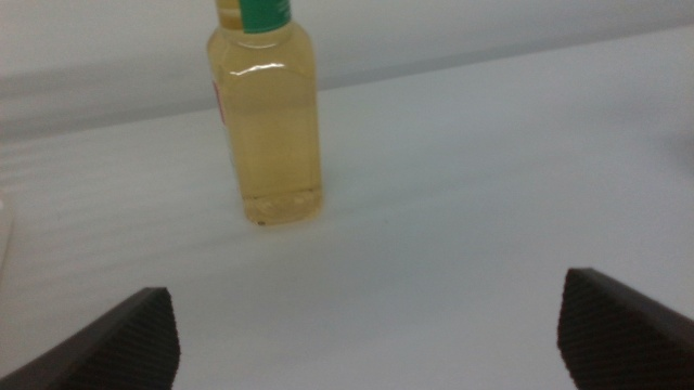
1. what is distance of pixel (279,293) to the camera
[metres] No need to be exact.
0.33 m
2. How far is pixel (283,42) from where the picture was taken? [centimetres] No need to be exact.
28 cm
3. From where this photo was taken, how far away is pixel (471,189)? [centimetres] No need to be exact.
40 cm
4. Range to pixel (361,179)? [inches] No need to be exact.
16 in
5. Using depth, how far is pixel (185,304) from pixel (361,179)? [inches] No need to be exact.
7 in
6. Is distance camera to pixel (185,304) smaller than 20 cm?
no
